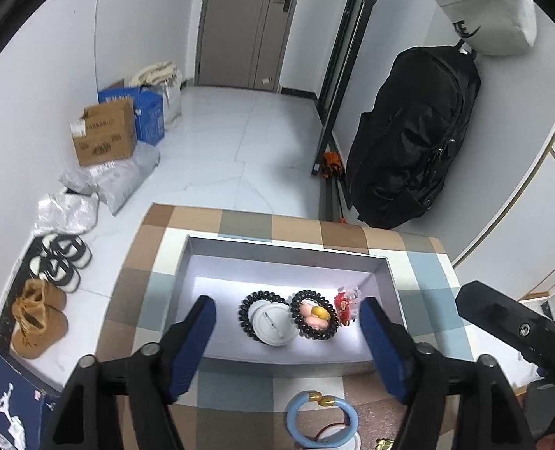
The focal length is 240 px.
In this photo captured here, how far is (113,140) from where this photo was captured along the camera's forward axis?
2.454 feet

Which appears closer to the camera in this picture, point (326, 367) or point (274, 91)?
point (326, 367)

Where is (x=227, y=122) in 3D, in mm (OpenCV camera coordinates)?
(-330, -673, 1455)

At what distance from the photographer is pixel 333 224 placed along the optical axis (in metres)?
0.32

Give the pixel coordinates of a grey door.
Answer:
[248, 30]

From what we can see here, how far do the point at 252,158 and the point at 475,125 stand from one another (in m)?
1.01

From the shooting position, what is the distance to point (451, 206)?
0.42m

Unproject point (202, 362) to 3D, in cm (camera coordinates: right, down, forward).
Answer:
(-5.1, 9.1, 13.7)

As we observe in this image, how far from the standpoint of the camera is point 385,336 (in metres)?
0.07

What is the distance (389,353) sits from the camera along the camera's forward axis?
0.07 meters

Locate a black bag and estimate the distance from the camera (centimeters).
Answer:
[415,131], 36.4 centimeters

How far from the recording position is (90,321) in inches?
19.92

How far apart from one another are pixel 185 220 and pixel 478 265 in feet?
1.98

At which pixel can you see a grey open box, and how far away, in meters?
[194, 260], 0.205 meters

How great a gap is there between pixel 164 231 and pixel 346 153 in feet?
3.48

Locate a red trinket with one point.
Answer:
[343,306]

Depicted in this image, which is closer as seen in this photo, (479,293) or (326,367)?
(479,293)

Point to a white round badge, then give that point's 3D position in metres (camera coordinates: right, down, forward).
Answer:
(273, 324), at (-0.004, 0.086, 0.196)

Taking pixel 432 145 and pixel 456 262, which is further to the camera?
pixel 456 262

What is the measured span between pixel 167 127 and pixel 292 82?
1.38 metres

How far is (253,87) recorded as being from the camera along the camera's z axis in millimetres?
2098

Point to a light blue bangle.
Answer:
(322, 419)

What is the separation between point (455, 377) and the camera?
1.98 inches
